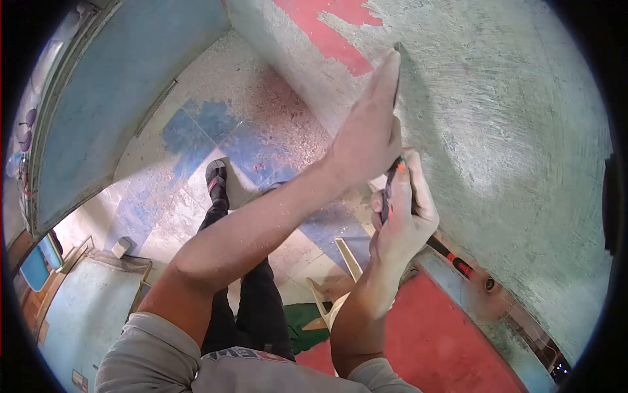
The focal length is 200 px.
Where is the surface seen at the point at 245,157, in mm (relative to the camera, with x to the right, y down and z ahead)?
(-332, -233, 944)

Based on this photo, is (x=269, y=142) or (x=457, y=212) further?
(x=269, y=142)

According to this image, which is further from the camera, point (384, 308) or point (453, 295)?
point (453, 295)

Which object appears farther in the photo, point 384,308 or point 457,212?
point 457,212

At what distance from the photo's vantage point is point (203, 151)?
2.875 ft

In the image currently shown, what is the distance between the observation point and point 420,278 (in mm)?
1545

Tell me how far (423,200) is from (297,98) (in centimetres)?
84.5

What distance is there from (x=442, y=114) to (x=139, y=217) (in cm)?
142.0

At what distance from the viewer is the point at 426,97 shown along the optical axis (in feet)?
0.766

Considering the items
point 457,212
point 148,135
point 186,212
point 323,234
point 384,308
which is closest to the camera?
point 384,308

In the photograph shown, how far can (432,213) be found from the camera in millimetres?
220

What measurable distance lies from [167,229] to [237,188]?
1.747 feet

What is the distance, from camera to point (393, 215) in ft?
0.730

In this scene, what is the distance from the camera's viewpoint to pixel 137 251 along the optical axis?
93.3 centimetres

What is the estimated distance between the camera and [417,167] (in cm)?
22.0

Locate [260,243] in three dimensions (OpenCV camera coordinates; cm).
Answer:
(-5.8, 4.3, 21.9)

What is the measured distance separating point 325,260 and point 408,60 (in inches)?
48.72

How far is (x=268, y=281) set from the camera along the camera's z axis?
1.888 feet

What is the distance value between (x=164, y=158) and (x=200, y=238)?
92.6 centimetres

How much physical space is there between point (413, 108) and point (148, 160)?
116.0 cm

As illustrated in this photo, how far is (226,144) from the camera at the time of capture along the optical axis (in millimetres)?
897

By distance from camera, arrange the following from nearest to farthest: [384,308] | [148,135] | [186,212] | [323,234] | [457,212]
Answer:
[384,308]
[457,212]
[148,135]
[186,212]
[323,234]

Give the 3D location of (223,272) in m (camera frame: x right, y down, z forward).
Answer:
(-0.102, 0.078, 0.208)
